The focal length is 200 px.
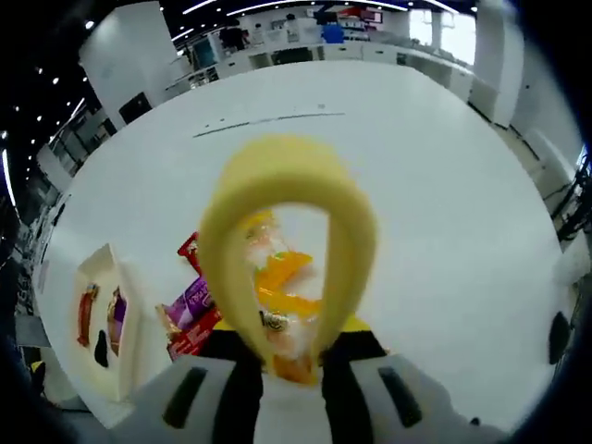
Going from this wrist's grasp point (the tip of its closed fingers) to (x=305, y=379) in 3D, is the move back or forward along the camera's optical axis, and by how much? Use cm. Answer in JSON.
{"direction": "back", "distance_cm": 3.4}

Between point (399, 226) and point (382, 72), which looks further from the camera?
point (382, 72)

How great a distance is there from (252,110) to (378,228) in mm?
340

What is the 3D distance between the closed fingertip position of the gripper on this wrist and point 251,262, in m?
0.055

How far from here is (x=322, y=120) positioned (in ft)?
0.906

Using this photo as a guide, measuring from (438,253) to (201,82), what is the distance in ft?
12.202

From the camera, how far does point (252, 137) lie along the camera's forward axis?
0.278 m

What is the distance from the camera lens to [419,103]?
0.298 m

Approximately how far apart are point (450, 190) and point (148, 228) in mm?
386

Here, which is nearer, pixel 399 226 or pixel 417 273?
pixel 417 273

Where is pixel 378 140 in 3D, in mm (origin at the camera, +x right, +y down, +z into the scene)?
(121, -119, 231)

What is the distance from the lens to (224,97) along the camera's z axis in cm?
45.2

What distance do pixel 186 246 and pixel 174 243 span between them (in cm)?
3.9

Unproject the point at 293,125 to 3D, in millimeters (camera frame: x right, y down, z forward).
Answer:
(4, -160, 278)

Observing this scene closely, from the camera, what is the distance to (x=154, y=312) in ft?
0.484

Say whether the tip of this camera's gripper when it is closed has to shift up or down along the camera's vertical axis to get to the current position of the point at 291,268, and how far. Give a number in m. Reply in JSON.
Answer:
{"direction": "up", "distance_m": 0.025}

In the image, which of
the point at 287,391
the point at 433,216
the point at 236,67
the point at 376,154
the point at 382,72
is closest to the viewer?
the point at 287,391

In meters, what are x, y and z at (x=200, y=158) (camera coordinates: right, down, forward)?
(-0.145, -0.108, 0.273)

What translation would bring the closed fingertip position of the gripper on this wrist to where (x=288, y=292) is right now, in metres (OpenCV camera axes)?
(-0.014, -0.004, 0.017)

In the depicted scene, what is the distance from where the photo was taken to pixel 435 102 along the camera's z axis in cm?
30.4

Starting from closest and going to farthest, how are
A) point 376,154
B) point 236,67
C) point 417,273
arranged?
point 417,273 → point 376,154 → point 236,67

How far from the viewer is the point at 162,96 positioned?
5.708 feet

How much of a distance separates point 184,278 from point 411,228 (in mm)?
221

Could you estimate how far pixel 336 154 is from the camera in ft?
0.731

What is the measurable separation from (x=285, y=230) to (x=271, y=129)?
0.194m

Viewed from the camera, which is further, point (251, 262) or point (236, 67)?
point (236, 67)

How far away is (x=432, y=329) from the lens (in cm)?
10.6
